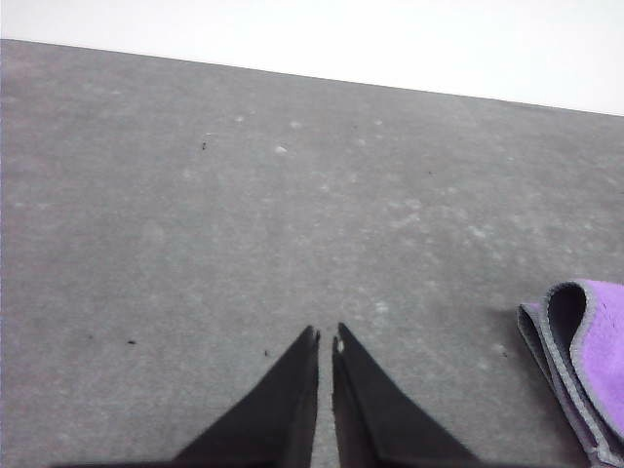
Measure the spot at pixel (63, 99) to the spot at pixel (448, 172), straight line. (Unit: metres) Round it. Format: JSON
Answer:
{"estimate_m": 0.43}
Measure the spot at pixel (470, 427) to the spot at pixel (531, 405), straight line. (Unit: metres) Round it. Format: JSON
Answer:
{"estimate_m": 0.04}
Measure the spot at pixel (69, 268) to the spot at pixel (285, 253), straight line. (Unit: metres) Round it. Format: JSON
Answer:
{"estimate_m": 0.14}
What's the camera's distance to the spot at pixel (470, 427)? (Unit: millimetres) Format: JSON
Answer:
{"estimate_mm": 234}
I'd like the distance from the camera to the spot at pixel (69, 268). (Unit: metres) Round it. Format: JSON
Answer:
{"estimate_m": 0.28}
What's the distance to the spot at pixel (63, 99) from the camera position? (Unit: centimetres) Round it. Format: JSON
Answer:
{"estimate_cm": 49}
